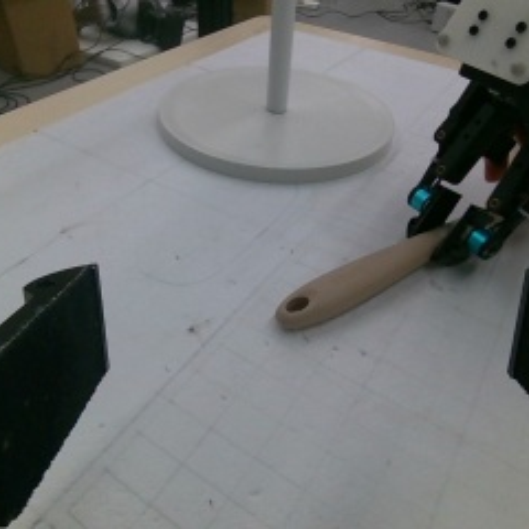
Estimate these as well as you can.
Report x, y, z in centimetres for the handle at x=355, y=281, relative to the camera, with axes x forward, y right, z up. (26.6, 5.3, -0.9)
